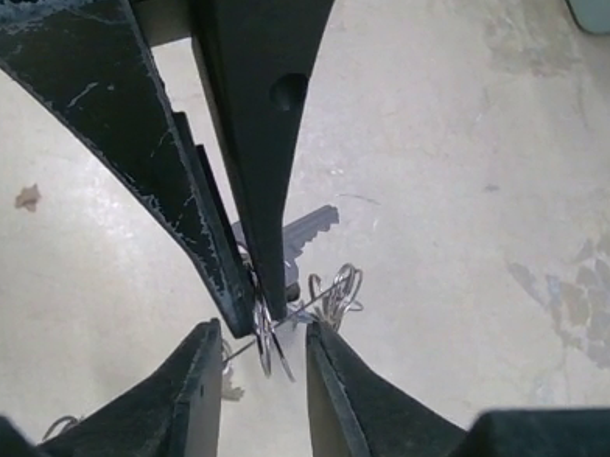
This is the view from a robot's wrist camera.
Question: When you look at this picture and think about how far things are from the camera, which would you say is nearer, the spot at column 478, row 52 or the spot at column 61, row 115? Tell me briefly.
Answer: Should be the spot at column 61, row 115.

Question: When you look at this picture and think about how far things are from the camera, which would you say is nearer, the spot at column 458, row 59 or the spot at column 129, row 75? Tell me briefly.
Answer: Should be the spot at column 129, row 75.

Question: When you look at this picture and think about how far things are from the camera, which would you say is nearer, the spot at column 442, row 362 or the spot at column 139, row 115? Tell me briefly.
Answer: Should be the spot at column 139, row 115.

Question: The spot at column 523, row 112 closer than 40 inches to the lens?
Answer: yes

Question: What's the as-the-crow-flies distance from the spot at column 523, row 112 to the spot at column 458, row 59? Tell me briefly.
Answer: Somewhere around 2.4 inches.

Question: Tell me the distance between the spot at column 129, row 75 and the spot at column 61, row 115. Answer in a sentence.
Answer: My estimate is 0.6 inches.

